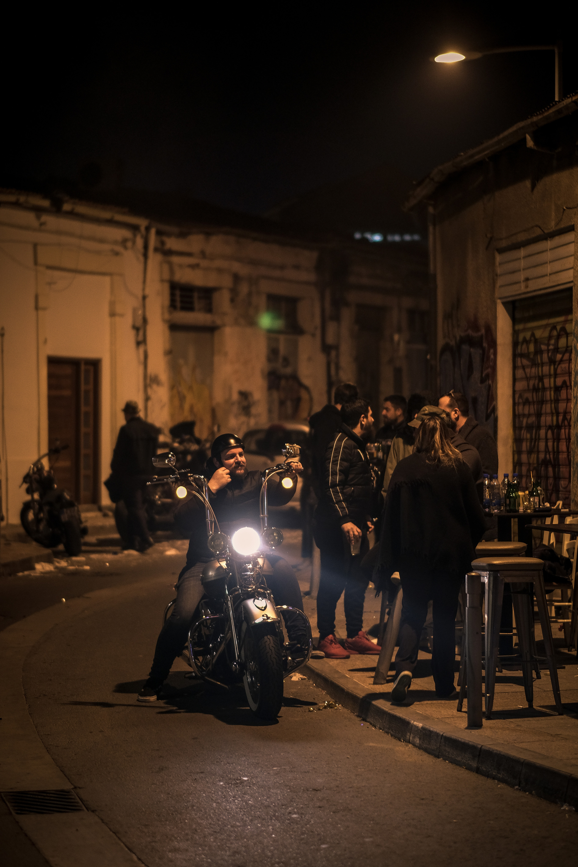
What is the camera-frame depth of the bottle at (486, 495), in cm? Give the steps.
Edge pixels: (487, 473), (486, 513)
Real size across the view ~ 24.2 cm
Size in the image = sqrt((487 - 486)**2 + (513 - 473)**2) = 40 px
Focal length ~ 2020 px
Depth = focal length * real size / size in the image = 2020 * 24.2 / 40 = 1222.1 cm
